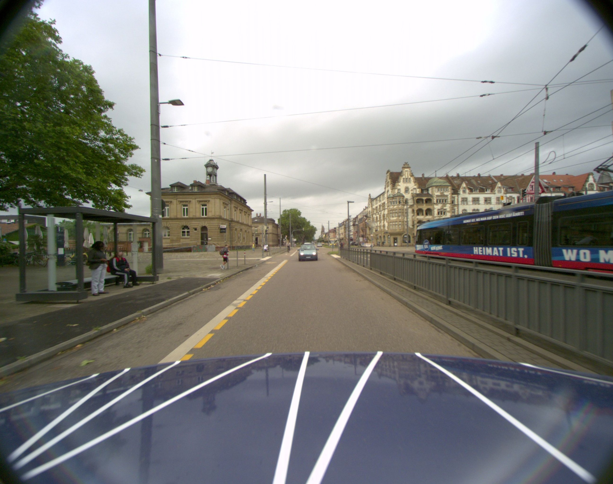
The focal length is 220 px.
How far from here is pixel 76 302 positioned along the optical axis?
17.5ft

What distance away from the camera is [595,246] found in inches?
319

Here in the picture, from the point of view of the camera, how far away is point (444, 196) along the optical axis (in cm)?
6287

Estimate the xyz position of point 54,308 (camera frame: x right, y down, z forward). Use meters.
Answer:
(-6.53, 1.65, 5.55)

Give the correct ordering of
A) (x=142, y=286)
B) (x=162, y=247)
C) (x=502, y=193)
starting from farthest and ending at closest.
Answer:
(x=502, y=193) → (x=162, y=247) → (x=142, y=286)

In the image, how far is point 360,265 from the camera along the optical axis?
477 inches

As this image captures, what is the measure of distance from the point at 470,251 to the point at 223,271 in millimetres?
15914

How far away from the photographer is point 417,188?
6494cm

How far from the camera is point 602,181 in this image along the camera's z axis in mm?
65699

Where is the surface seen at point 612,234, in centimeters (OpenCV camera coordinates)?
(1290, -44, 910)

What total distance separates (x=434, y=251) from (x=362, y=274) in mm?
11815

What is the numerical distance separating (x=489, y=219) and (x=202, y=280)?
16178mm

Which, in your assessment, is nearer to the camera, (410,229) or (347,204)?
(347,204)

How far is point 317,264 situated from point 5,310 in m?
13.8

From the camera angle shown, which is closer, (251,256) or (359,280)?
(359,280)

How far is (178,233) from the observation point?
3725 centimetres

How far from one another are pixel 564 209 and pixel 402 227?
58.0 m

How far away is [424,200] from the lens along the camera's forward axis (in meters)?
63.2

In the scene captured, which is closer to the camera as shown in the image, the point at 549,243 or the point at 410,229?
the point at 549,243

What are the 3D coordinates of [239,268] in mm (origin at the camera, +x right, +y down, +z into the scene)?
(-4539, 1609, 14436)

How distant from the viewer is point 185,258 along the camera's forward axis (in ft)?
83.7

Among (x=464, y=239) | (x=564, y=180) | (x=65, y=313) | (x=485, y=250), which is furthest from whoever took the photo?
(x=564, y=180)

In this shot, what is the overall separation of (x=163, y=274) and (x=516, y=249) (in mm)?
18228
